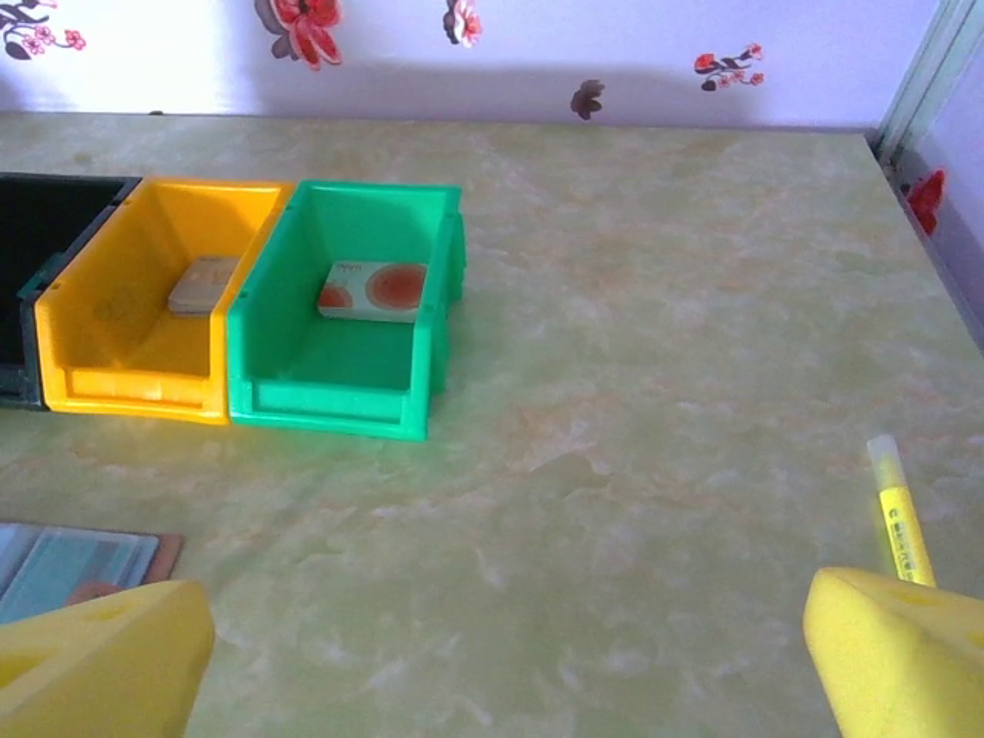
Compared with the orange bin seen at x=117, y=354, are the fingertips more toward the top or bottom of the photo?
bottom
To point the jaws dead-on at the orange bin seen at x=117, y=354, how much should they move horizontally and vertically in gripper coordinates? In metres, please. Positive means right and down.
(-0.264, 0.090)
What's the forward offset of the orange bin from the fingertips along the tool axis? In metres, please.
0.308
